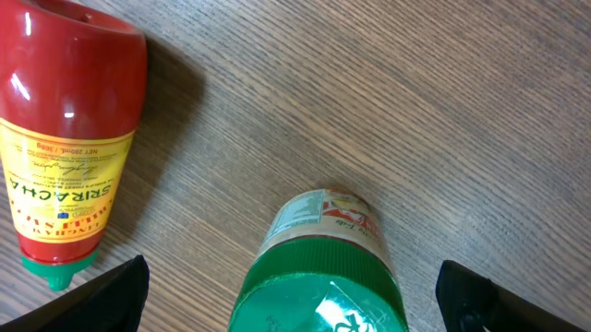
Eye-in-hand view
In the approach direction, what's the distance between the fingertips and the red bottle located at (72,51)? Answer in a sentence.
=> To be level with the red bottle located at (72,51), the gripper must still advance 5.8 centimetres.
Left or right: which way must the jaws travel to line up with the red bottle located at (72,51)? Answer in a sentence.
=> To reach the red bottle located at (72,51), the hand has to go left.
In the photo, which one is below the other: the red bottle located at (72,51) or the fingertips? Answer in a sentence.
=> In the photo, the fingertips are below the red bottle located at (72,51).
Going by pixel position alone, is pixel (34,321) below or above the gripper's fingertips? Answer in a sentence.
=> Pixel (34,321) appears below the gripper's fingertips in the camera image.
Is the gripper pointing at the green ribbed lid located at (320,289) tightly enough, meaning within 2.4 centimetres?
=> yes
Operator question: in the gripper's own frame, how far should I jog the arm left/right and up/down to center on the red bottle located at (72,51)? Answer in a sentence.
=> Aligning the claw with the red bottle located at (72,51) in the gripper frame takes 9.1 centimetres to the left and 6.3 centimetres up.
